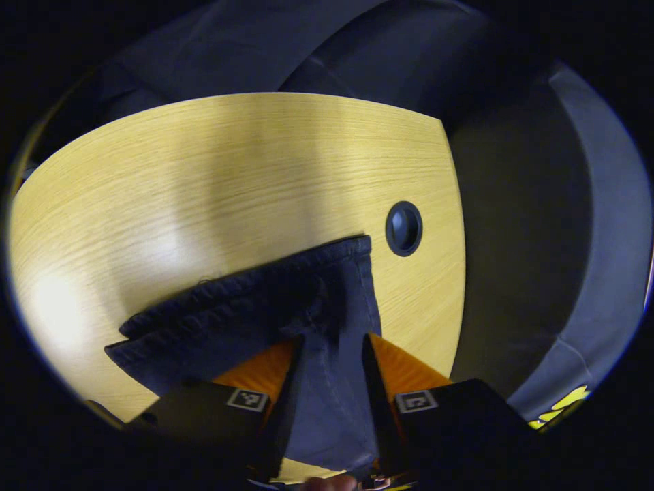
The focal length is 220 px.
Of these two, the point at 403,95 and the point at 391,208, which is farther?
the point at 403,95

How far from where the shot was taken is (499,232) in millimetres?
213

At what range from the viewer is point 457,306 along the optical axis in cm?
31.6

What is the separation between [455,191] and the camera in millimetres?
276

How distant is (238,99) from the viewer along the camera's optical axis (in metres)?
0.12

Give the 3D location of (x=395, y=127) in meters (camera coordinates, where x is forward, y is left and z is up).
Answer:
(0.201, -0.073, 0.151)

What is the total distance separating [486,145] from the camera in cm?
18.8

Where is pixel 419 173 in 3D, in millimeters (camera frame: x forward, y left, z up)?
(226, -106, 97)

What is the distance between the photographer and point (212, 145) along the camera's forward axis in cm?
11.4

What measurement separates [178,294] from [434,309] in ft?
0.99

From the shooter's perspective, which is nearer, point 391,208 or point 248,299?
point 248,299

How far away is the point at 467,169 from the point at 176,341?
0.36 meters

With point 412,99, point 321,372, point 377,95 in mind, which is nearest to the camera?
point 321,372

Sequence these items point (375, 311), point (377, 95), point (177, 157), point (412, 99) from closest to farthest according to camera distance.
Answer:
point (177, 157), point (375, 311), point (412, 99), point (377, 95)

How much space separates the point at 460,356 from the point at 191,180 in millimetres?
515

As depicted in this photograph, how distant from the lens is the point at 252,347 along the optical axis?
0.12 meters

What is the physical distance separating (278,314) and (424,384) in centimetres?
10.1

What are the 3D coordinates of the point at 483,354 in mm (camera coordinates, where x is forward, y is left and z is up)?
(267, -276, -223)

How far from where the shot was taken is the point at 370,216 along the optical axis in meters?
0.19

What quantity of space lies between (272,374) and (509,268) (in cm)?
29.2

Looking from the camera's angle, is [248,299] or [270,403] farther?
[248,299]

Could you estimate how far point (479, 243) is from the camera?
25.3 centimetres

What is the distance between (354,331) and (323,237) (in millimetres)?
96
